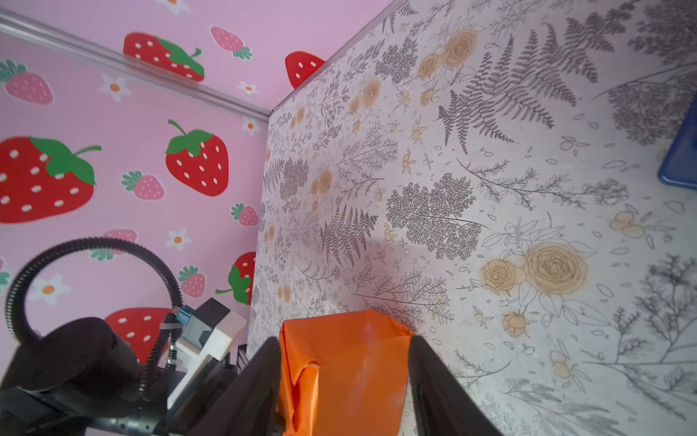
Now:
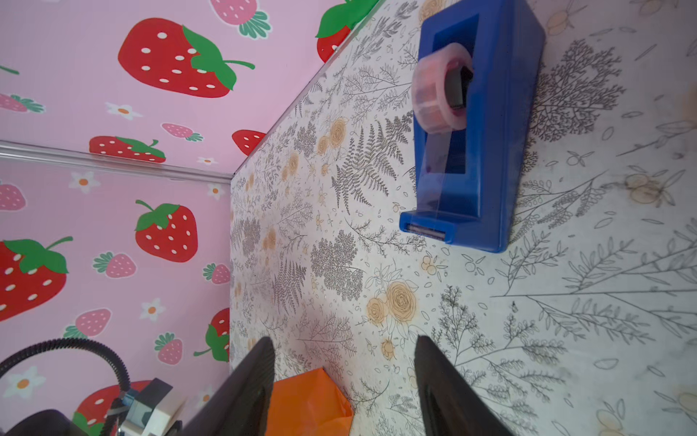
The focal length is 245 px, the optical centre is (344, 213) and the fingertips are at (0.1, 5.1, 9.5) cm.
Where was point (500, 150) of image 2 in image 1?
out of view
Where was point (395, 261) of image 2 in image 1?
[551, 216]
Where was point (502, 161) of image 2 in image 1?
out of view
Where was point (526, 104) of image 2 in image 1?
out of view
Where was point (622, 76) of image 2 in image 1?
out of view
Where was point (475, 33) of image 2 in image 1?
out of view
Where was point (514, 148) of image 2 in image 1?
out of view
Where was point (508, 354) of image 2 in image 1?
out of view
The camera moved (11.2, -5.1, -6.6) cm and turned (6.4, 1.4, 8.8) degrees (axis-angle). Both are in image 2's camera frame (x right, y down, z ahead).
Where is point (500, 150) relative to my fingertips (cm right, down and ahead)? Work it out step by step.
Match in image 1: out of view, so can't triangulate
Estimated depth ≈ 15.8 cm
Right of the camera ≈ 10.1 cm
Down from the camera ≈ -3.8 cm
From the fingertips = (right, down, depth) - fingertips = (10.1, -3.8, 15.8) - (0.1, 5.1, 9.5) = (10.0, -8.9, 6.3) cm
If I closed now, would that point be between the fingertips? no
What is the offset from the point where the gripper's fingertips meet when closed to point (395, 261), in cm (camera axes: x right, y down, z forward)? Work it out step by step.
Match in image 1: (551, 216)
Lens distortion: small
With the camera's turn undone = (551, 216) rotated by (-6.4, -1.4, -8.8) degrees = (541, 212)
Parallax in x = 541 - 395 = 146 px
Pixels from centre = 541 - 344 = 197 px
Depth = (focal length * move right - pixels from centre * move ahead) / parallax = (245 * 11.2 - 197 * (-6.6)) / 146 = (2744 - (-1300.2)) / 146 = 4044.2 / 146 = 27.7 cm
Right of the camera ≈ 5.8 cm
Down from the camera ≈ 5.0 cm
From the fingertips = (right, down, depth) - fingertips = (5.8, 5.0, 27.7) - (0.1, 5.1, 9.5) = (5.7, -0.1, 18.2) cm
If I closed now, would that point be between the fingertips? no
